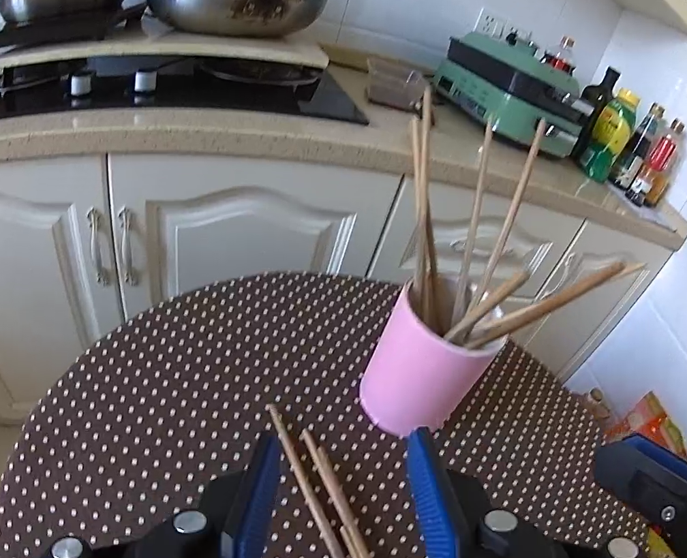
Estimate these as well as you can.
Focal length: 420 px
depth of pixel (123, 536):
20 cm
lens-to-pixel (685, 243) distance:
80 cm
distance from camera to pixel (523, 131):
71 cm
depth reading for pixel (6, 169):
41 cm
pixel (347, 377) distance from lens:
35 cm
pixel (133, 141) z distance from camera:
45 cm
